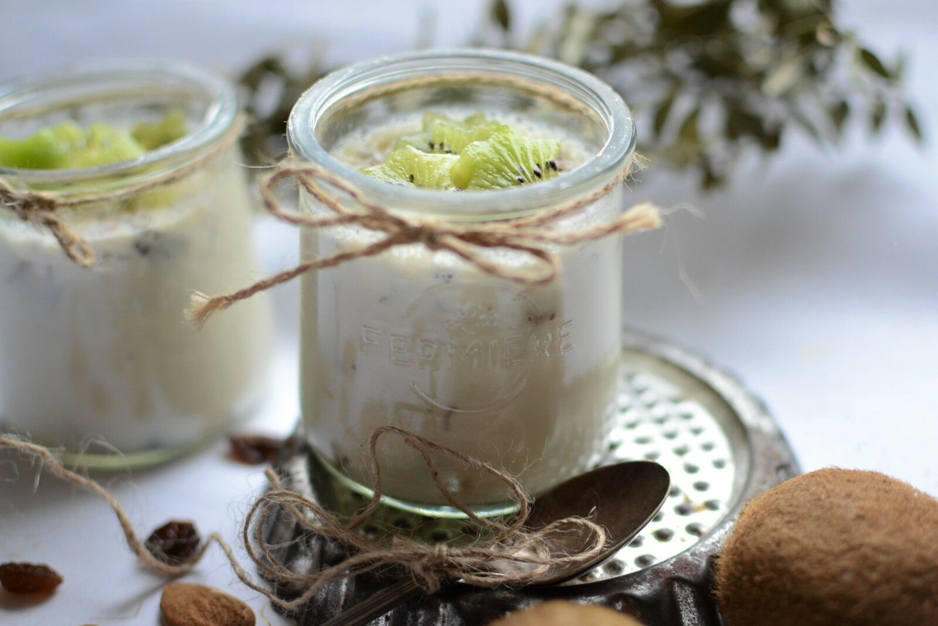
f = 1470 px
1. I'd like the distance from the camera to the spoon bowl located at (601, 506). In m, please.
Around 0.320 m
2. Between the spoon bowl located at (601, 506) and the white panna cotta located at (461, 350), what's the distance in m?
Around 0.050 m
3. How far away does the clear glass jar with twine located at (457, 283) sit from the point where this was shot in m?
Around 0.294 m
